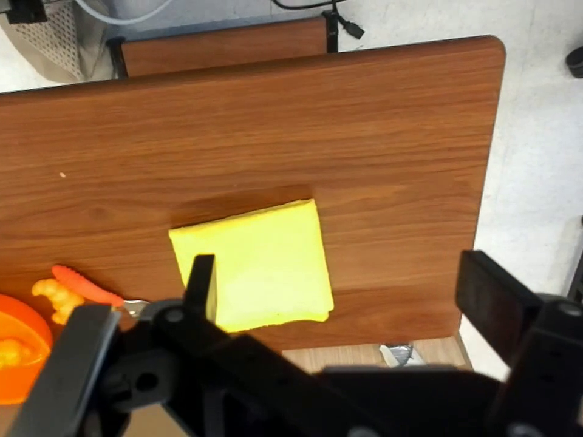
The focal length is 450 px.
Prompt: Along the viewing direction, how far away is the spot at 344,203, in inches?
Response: 17.7 in

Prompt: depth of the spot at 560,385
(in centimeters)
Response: 8.7 cm

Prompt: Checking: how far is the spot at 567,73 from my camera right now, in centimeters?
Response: 110.5 cm

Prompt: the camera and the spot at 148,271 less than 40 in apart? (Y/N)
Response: Y

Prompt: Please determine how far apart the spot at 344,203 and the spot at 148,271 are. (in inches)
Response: 8.9 in

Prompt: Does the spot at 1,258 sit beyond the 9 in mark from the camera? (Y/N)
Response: Y

